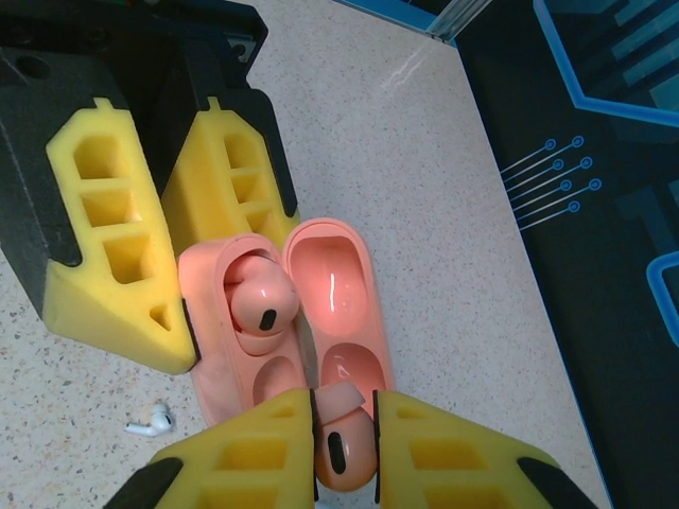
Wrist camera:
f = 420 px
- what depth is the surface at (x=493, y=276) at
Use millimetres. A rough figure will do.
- Roughly 616 mm.
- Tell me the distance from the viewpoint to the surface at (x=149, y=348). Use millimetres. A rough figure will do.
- Maybe 96 mm.
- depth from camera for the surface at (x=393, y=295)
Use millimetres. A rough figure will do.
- Estimated at 498 mm.
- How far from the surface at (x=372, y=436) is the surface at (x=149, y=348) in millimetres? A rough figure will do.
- Straight line: 55 mm.
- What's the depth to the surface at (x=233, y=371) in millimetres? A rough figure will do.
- 93 mm.
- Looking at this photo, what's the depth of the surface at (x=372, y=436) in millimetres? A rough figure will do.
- Roughly 83 mm.
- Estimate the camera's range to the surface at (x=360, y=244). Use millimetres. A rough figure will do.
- I'd estimate 98 mm.
